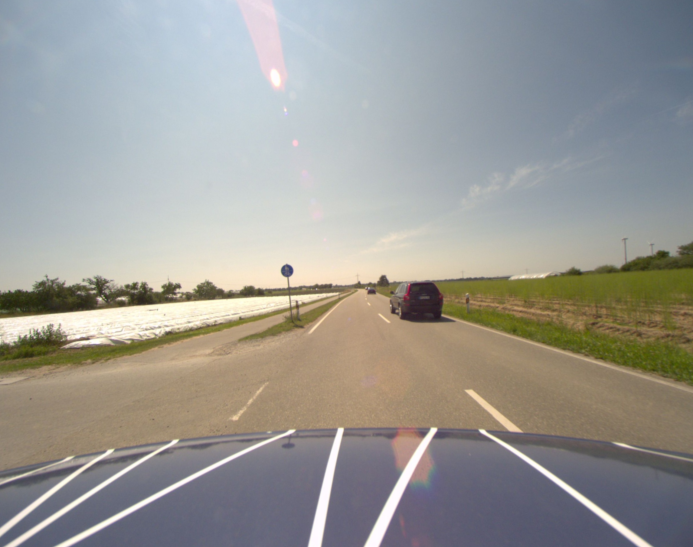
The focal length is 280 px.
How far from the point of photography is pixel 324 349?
743 cm

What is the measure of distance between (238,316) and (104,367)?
1542 cm

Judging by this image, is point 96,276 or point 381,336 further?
point 96,276

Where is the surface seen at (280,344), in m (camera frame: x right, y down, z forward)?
(-2.15, 2.29, 8.74)

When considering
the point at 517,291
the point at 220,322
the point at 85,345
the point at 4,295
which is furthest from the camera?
the point at 4,295

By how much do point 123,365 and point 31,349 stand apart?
21.5 feet

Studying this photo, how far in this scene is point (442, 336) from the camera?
893 centimetres

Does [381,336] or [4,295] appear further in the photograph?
[4,295]

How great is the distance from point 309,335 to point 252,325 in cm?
735

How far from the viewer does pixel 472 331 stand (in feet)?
32.1

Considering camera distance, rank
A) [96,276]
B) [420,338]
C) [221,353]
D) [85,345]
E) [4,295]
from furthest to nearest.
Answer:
[96,276]
[4,295]
[85,345]
[420,338]
[221,353]

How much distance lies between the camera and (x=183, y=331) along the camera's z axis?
1554 centimetres

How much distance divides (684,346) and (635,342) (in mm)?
1209

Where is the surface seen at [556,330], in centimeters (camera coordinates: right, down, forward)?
(693, 191, 914)

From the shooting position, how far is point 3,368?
24.6 feet

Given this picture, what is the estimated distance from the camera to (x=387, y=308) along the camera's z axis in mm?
20343

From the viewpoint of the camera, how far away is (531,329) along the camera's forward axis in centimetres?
913

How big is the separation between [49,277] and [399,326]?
82467 millimetres

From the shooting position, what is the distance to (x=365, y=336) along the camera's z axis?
9217mm

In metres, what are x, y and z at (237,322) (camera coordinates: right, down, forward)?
(-7.27, 3.30, 17.99)

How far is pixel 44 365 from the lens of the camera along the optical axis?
24.9 ft

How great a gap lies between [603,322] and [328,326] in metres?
11.5

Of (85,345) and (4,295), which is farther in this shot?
(4,295)
